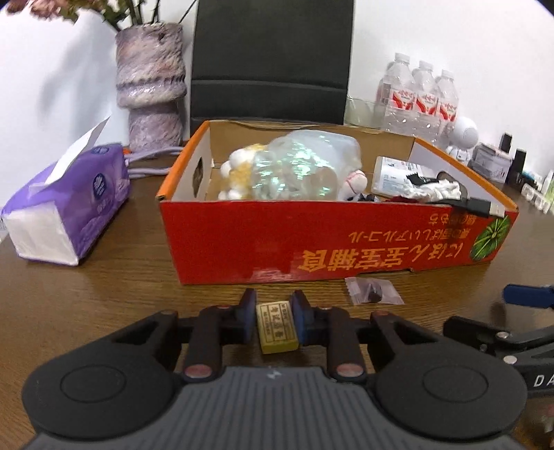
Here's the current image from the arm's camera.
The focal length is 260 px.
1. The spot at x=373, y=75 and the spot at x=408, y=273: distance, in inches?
17.6 inches
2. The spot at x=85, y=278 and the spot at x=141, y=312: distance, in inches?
2.8 inches
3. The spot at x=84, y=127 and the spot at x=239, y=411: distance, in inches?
26.7 inches
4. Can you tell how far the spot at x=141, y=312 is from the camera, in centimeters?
15.5 centimeters
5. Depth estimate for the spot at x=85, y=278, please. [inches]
6.8 inches
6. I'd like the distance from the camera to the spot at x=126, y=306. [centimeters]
15.7 centimeters
